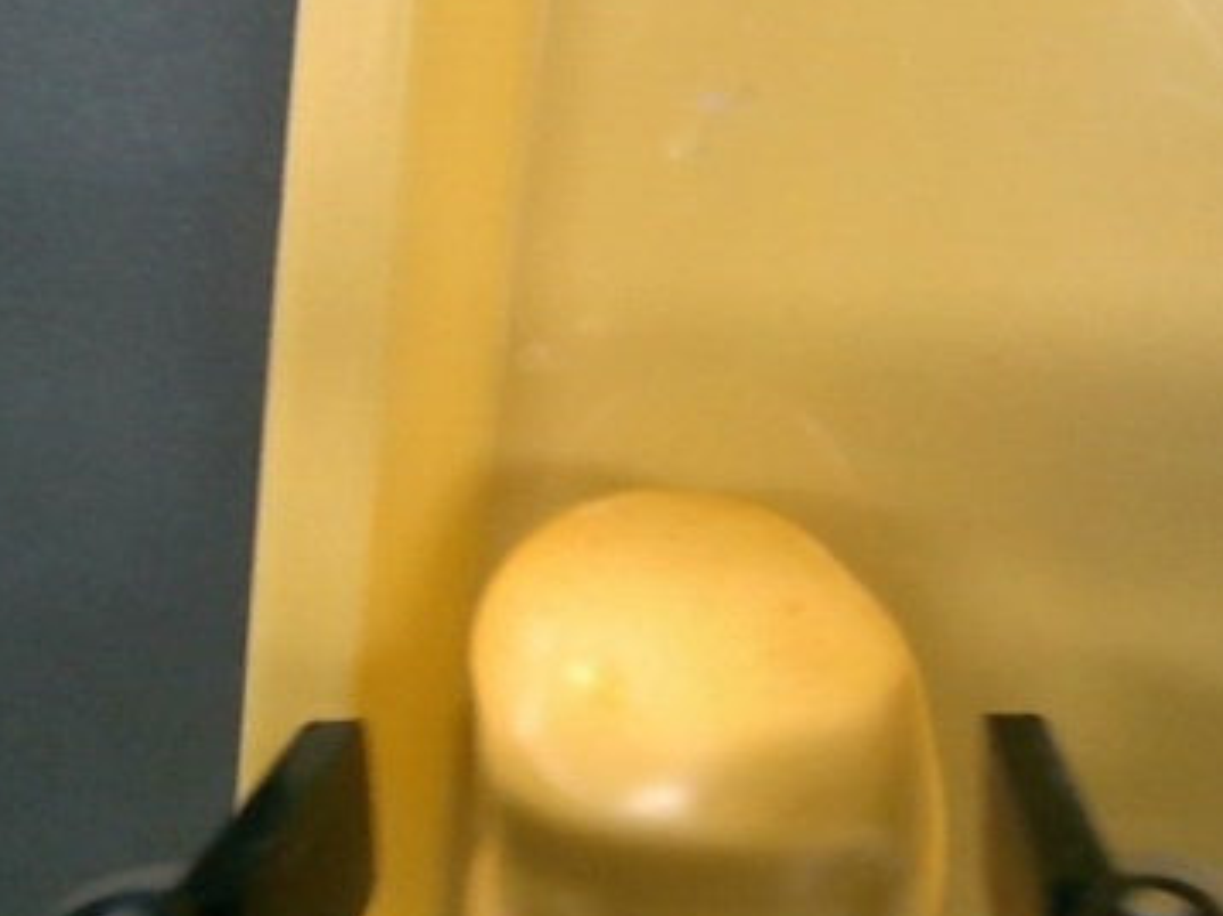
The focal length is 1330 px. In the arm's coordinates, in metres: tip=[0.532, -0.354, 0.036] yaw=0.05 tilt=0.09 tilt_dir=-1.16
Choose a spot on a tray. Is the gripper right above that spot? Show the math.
Tray: at (1088, 46)
Where the gripper would land: (679, 826)
Gap right in the image ≈ 0.060 m
Gap up in the image ≈ 0.095 m
Image right, in the arm's axes = (cos(yaw), sin(yaw)) = (cos(0.05), sin(0.05)) = (0.999, 0.050)
Image up, in the arm's axes = (-sin(yaw), cos(yaw)) = (-0.050, 0.999)
Move = gap right · image right + gap up · image up = 0.060 · (0.999, 0.050) + 0.095 · (-0.050, 0.999) = (0.055, 0.098) m
New position = tip + move = (0.532, -0.354) + (0.055, 0.098) = (0.587, -0.256) m
Distance to move = √(0.055² + 0.098²) = 0.112 m
Lined up (within 0.02 m)? 0.112 ≥ 0.02, so no
